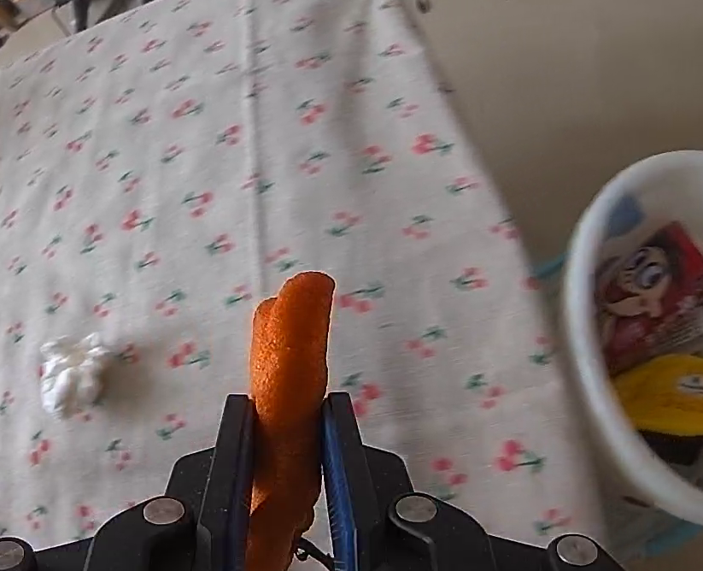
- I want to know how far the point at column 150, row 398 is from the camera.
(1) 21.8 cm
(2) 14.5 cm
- (1)
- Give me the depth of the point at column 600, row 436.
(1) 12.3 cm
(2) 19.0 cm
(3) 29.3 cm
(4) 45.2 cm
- (2)
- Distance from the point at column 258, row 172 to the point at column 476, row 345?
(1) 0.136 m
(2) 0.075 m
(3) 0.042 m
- (1)
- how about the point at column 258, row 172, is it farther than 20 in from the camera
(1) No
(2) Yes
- (1)
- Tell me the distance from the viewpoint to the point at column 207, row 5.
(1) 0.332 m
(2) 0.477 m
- (1)
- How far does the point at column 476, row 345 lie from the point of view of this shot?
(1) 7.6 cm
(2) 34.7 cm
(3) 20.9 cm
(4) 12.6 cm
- (3)
